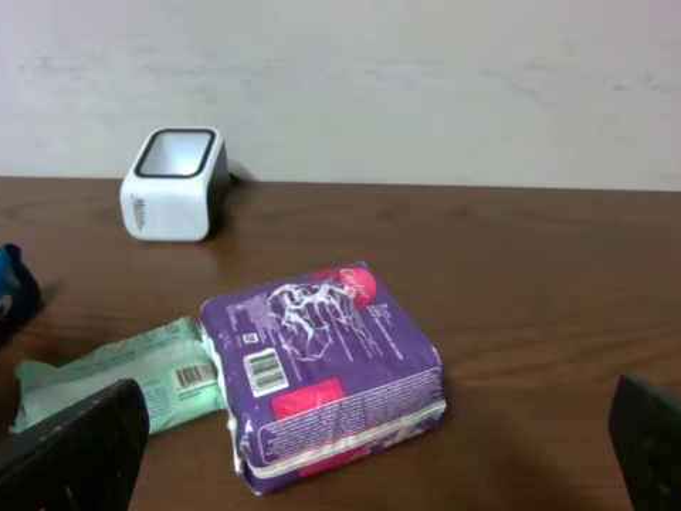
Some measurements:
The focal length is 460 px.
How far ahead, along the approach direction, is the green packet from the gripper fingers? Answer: Projected onto the approach axis, the distance from the fingertips to the green packet comes to 16.0 cm.
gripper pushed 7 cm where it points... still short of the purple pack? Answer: yep
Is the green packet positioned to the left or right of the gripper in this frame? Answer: The side of the gripper that the green packet is on is the left.
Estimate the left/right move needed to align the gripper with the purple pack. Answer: Lining my fingers up with the purple pack takes a sideways move of 2.3 cm left.
